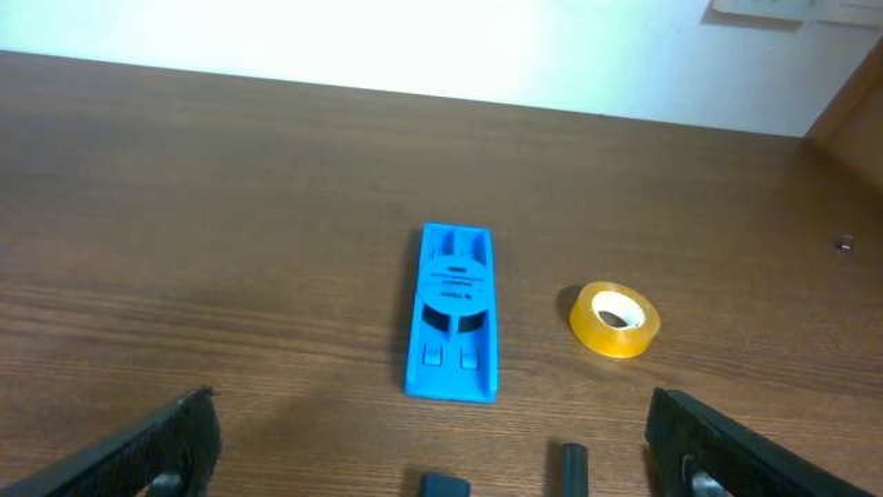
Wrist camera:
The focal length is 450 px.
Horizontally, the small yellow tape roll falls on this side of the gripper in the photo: right
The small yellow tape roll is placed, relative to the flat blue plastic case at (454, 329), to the right in this shot.
